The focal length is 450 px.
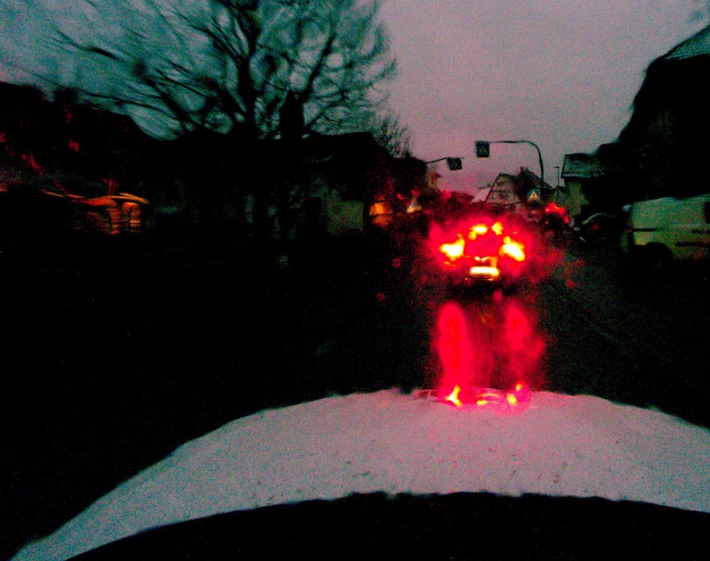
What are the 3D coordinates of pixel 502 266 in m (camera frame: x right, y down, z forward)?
(3.11, -0.25, 9.07)

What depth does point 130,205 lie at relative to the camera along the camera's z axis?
1255 centimetres

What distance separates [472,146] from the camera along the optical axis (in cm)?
2584

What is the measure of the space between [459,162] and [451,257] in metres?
25.6

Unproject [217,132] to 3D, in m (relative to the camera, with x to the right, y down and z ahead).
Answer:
(-3.26, -3.61, 11.59)

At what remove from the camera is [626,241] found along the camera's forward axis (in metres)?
10.3

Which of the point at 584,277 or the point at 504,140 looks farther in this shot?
the point at 504,140

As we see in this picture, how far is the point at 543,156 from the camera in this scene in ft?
79.8

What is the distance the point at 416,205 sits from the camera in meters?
35.9

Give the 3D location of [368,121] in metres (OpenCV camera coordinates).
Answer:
(0.53, -5.33, 15.11)

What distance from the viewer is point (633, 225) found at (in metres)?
9.72

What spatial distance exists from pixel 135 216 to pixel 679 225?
1359 centimetres

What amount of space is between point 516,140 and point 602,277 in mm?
17637

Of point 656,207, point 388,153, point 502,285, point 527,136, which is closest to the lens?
point 502,285

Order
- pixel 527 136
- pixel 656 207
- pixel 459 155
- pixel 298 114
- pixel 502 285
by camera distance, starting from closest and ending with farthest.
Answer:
pixel 502 285
pixel 656 207
pixel 298 114
pixel 527 136
pixel 459 155

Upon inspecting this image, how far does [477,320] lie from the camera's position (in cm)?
924

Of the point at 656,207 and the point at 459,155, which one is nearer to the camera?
the point at 656,207

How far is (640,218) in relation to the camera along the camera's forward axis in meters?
9.64

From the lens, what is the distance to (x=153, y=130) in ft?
38.7

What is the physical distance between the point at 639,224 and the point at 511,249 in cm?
381

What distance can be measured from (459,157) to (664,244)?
24480 millimetres

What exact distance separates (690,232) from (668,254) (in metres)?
0.73
